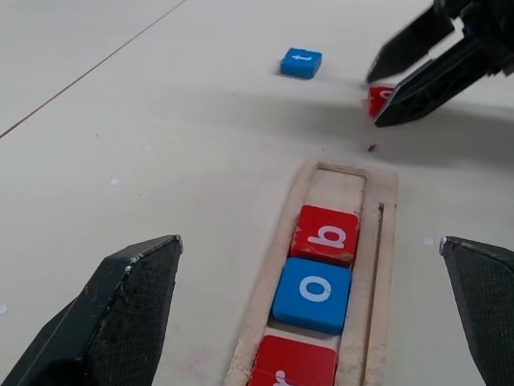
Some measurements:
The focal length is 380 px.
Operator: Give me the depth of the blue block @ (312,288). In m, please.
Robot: 0.173 m
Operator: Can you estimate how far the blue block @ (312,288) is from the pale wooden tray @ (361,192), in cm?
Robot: 8.1 cm
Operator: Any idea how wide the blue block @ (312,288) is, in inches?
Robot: 1.2 in
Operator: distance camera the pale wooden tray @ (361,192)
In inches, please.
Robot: 9.0 in
